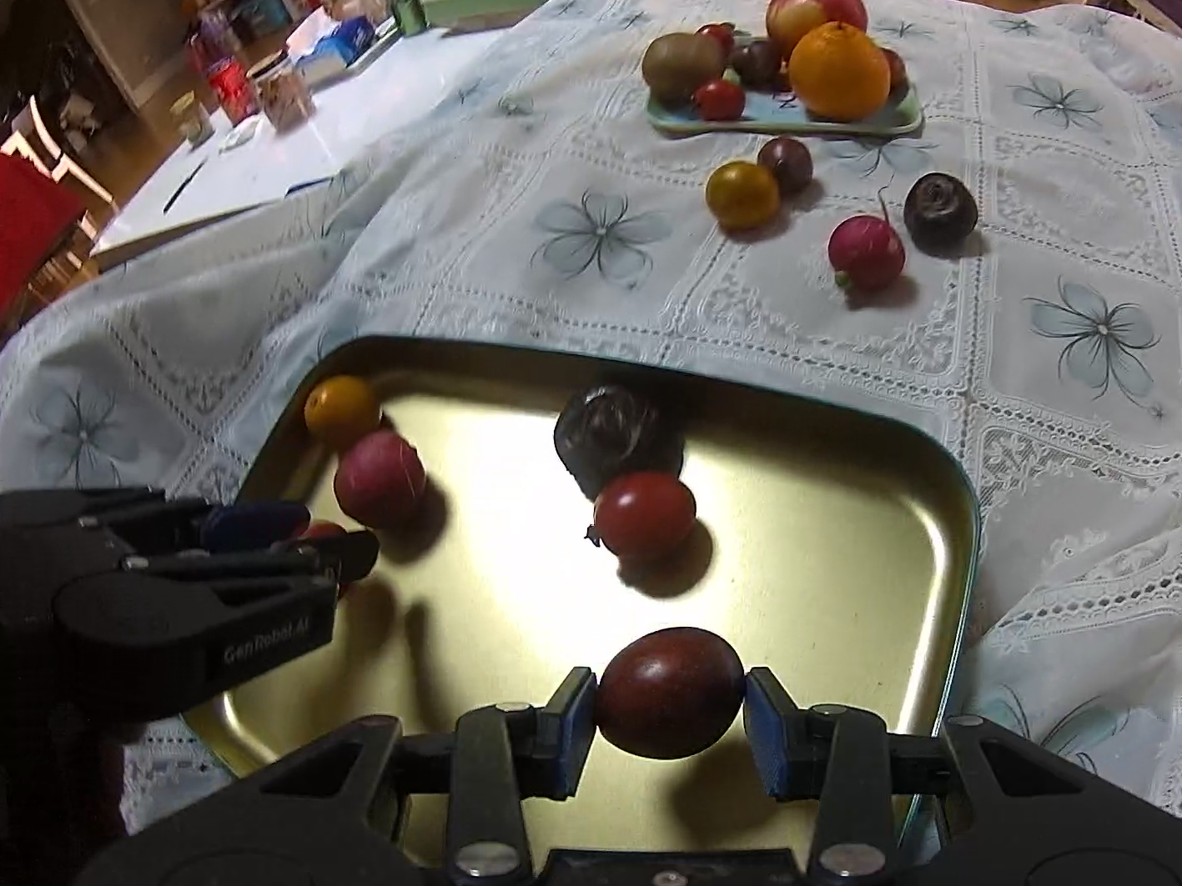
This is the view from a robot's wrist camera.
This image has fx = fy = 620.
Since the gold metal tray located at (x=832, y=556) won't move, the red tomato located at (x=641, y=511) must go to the right in the image to meet it.
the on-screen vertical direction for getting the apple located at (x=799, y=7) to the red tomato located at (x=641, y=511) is down
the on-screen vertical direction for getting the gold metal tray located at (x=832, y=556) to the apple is up
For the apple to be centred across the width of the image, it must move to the left.
